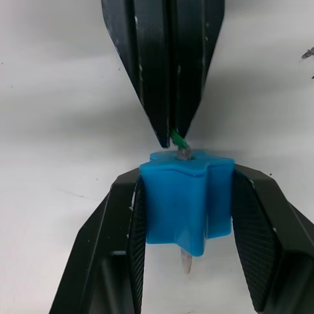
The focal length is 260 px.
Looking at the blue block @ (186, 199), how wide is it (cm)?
2.8
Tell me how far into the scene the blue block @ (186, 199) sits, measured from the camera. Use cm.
7.9
